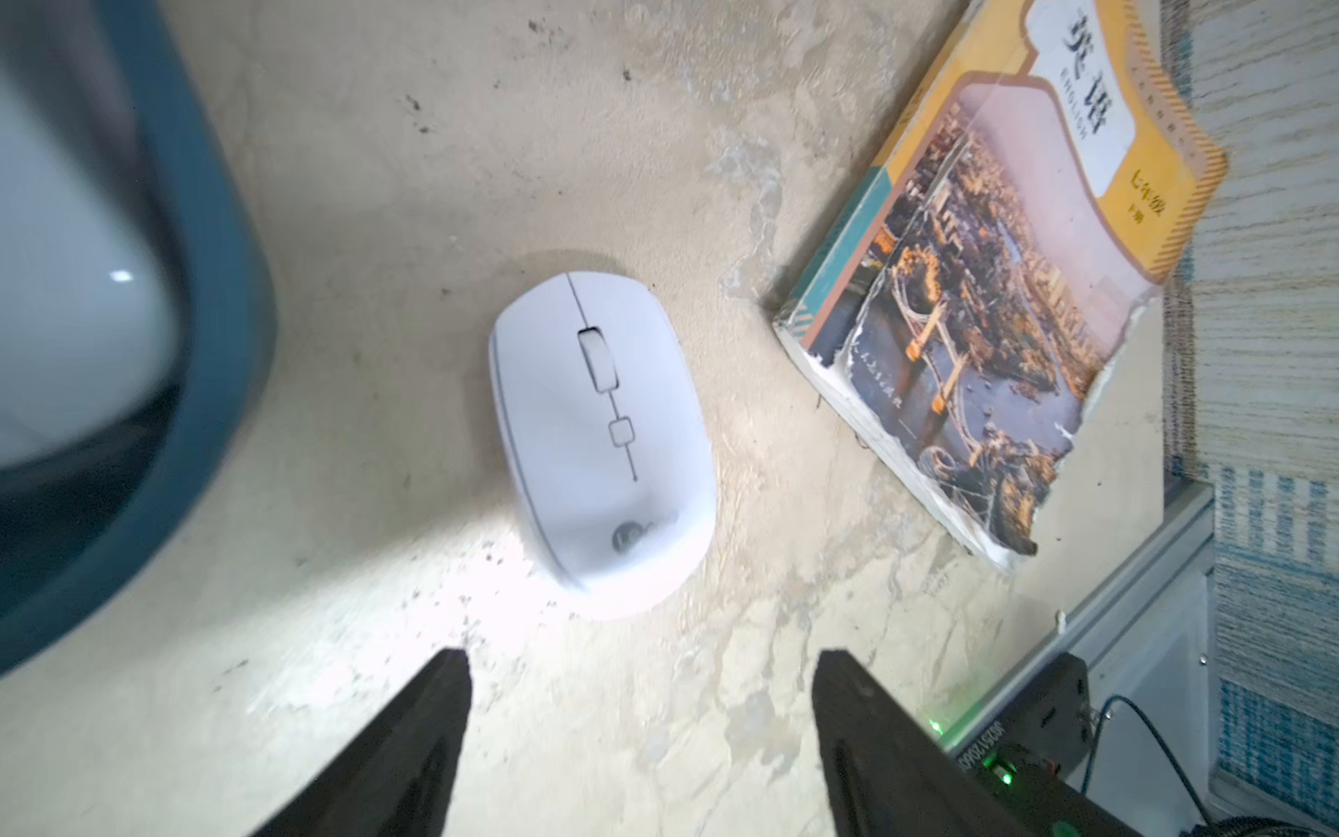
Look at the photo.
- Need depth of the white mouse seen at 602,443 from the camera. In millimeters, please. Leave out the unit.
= 125
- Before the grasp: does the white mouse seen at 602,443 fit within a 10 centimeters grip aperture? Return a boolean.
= true
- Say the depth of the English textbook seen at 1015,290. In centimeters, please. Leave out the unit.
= 21.3
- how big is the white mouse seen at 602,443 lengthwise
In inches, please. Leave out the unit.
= 3.6
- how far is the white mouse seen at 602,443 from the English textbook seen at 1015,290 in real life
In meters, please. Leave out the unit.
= 0.209
